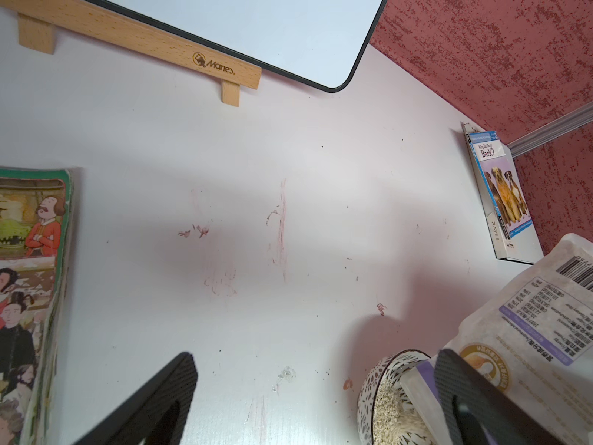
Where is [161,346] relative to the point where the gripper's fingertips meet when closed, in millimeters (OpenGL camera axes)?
(-112, -41, -109)

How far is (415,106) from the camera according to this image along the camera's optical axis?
0.501m

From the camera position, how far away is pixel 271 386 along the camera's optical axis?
0.752 ft

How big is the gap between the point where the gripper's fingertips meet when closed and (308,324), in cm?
17.4

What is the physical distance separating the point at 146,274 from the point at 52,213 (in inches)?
2.83

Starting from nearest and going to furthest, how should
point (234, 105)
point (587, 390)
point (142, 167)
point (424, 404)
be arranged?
point (587, 390)
point (424, 404)
point (142, 167)
point (234, 105)

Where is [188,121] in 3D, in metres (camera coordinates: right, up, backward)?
(-0.110, 0.097, -0.266)

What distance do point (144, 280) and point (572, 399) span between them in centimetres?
32.1

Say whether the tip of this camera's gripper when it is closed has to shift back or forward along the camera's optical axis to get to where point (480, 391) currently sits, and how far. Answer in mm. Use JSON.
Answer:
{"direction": "back", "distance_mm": 27}

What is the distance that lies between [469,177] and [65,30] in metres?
0.661

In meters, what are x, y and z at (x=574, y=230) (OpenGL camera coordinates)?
(0.720, -0.020, -0.589)

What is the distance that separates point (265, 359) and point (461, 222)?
1.408 ft

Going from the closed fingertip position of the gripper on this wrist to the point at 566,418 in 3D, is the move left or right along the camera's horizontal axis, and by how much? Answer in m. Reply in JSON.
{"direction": "right", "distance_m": 0.173}

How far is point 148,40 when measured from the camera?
0.214m

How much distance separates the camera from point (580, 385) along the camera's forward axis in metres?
0.155

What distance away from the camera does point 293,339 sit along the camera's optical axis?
251 millimetres

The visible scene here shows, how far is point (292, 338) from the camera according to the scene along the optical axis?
25.1cm

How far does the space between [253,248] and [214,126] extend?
131 mm

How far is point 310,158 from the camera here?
0.328 m

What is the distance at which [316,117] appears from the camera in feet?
1.164

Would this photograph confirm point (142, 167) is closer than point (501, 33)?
Yes

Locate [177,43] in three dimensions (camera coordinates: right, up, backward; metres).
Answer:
(-0.101, 0.143, -0.221)

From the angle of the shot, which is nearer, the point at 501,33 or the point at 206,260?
the point at 206,260

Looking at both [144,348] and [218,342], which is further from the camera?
[218,342]

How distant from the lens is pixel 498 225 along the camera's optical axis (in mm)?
486

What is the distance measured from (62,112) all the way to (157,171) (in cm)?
7.8

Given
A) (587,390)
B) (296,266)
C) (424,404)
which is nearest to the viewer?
(587,390)
